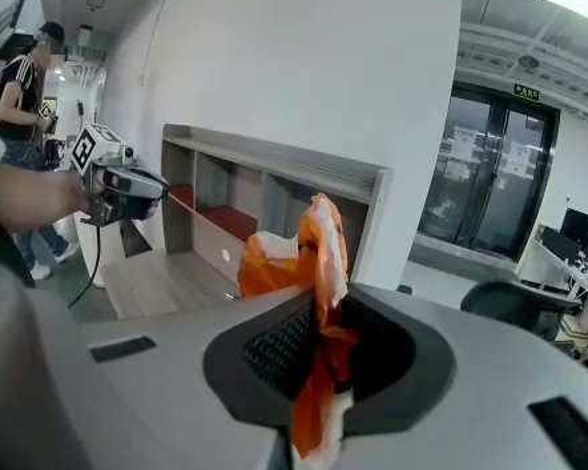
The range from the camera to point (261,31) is 47 centimetres.
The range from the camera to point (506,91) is 123 centimetres.
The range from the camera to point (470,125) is 184 centimetres.
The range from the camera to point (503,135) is 159 centimetres.
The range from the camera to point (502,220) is 197 centimetres.
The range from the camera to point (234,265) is 87 centimetres.
